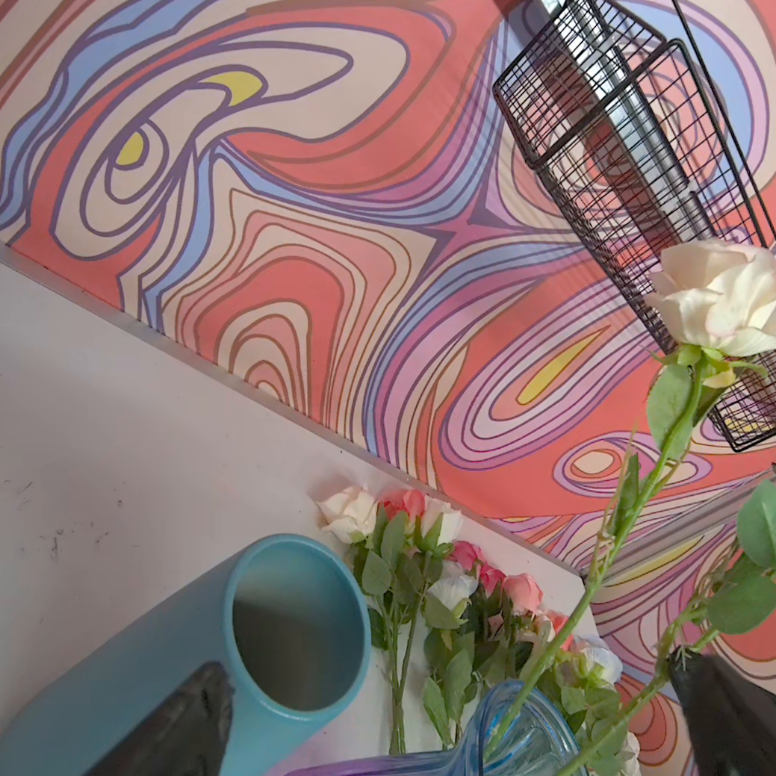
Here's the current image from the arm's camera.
### Suppose the white flower located at column 722, row 284 gets nudged to the left in the picture; would it end up more centred?
A: yes B: no
A

### If a flashlight at the white flower located at column 722, row 284 were aimed straight at the teal ceramic cylinder located at column 269, row 614, which way across the photo would its beam point, left or right?
A: left B: right
A

